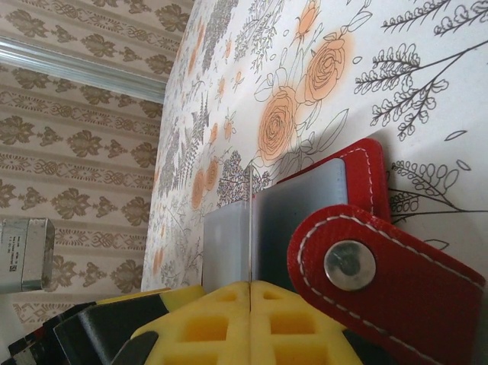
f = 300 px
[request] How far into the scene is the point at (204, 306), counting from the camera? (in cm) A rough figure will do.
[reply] 7 cm.
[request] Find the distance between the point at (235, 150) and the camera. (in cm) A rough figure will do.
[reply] 21 cm.
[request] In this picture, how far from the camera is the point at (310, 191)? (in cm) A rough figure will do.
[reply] 10 cm.
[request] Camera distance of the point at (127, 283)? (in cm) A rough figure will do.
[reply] 62 cm.
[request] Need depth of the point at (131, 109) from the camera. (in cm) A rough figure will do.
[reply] 75 cm.
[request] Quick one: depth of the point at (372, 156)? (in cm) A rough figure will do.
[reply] 8 cm.
